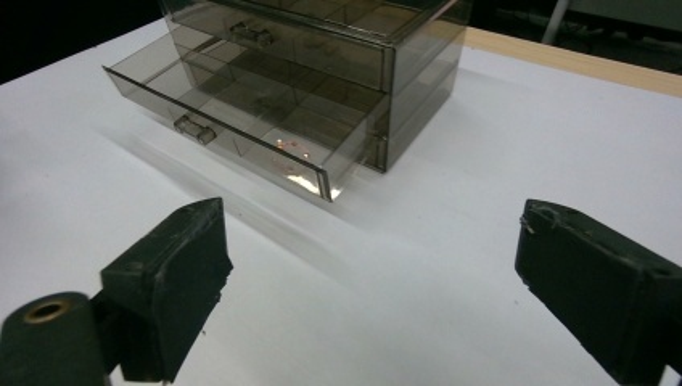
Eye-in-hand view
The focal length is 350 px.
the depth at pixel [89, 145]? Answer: about 31.3 centimeters
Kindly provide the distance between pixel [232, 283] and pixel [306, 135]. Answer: about 13.9 centimeters
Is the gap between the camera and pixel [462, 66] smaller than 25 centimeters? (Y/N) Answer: N
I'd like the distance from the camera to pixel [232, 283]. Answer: about 21.7 centimeters
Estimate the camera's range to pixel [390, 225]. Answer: about 24.1 centimeters
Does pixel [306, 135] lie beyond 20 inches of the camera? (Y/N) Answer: N
